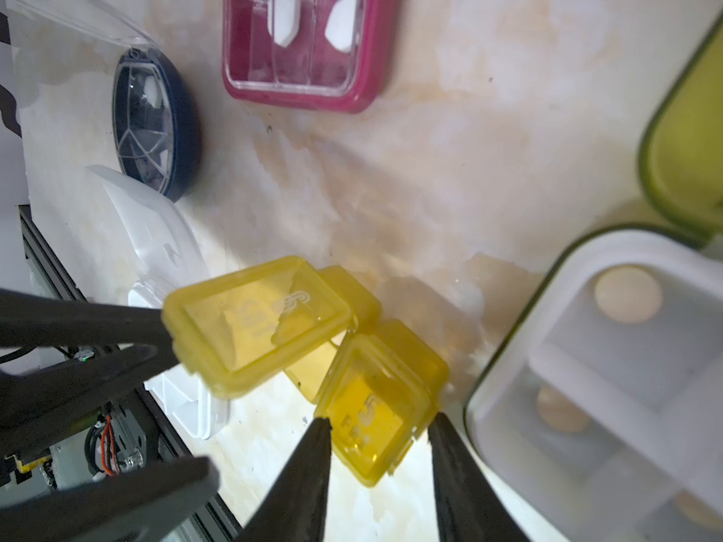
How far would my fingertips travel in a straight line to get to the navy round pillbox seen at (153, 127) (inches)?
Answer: 6.9
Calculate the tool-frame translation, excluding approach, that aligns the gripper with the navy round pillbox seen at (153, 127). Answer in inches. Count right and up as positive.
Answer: [-4.6, 3.0]
